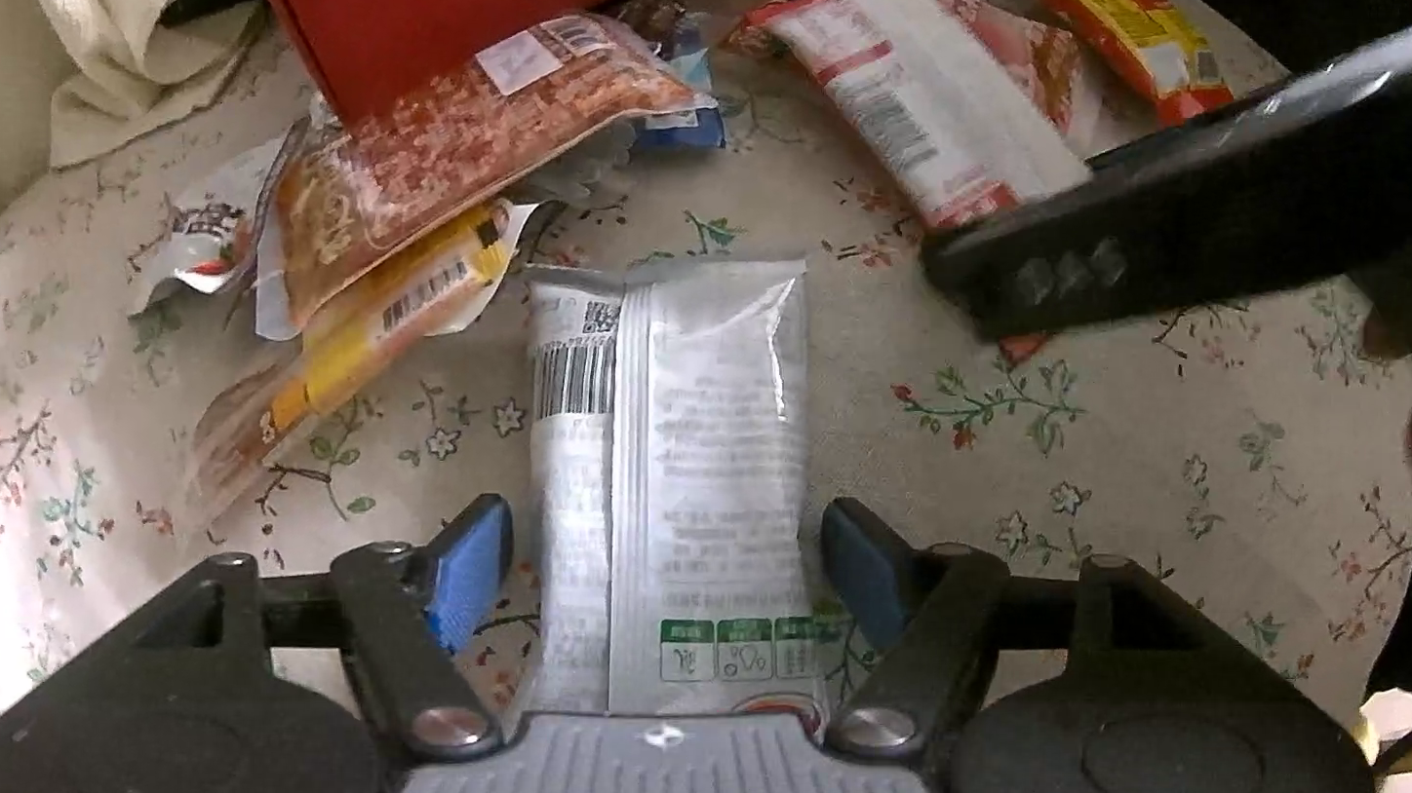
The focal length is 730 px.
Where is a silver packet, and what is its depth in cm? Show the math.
Position in the image: (677, 446)
Endpoints: (533, 488), (808, 490)
Size in the image = √((808 - 533)² + (490 - 488)²) = 275 px
Actual size ≈ 5.6 cm
Depth = focal length × actual size / size in the image = 730 × 5.6 / 275 = 14.9 cm
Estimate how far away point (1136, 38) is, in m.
0.195
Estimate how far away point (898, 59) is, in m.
0.196
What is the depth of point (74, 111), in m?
0.267
